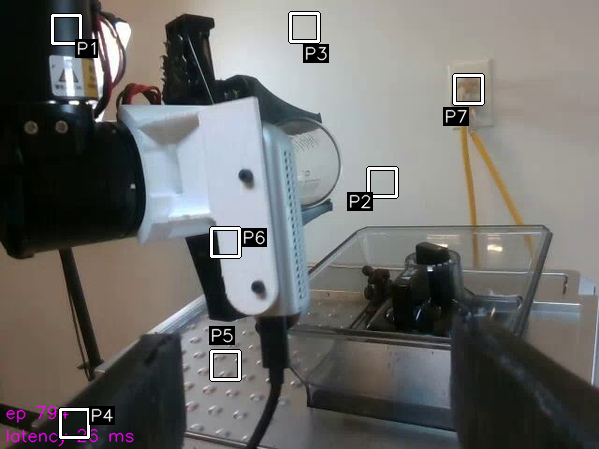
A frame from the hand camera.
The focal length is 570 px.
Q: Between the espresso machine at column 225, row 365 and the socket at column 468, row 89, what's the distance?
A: Around 32.5 inches
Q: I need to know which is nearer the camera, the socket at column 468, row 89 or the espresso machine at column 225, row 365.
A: The espresso machine
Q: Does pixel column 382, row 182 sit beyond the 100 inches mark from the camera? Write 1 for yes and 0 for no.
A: 0
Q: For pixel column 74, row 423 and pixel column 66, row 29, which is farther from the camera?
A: Pixel column 66, row 29
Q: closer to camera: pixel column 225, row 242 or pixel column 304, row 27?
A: Pixel column 225, row 242
